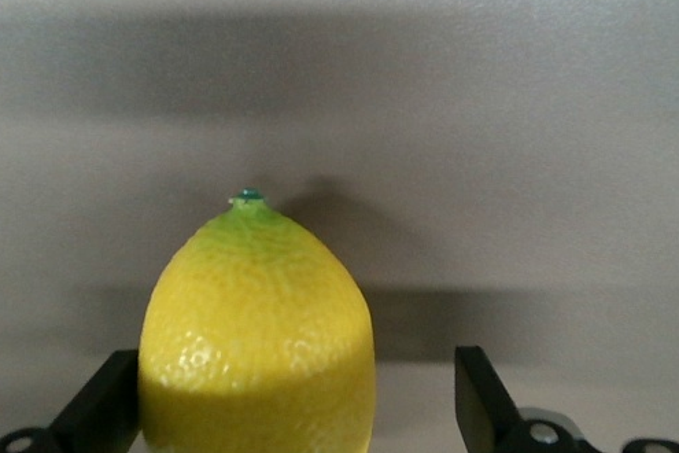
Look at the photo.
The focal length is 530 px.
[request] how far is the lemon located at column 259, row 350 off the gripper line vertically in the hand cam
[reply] 24mm up
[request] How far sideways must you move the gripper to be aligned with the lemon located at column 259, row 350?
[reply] 6mm left
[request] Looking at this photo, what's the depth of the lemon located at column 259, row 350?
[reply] ~115mm
